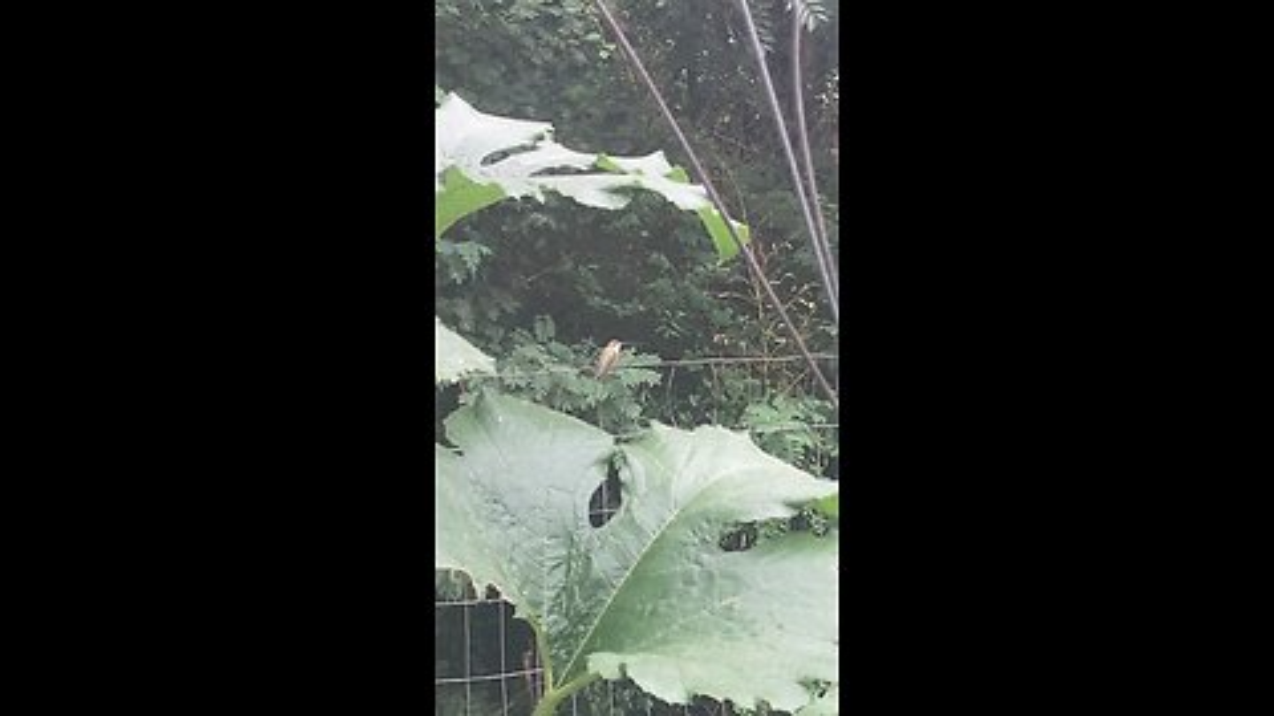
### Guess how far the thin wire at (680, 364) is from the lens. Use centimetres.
484.0cm.

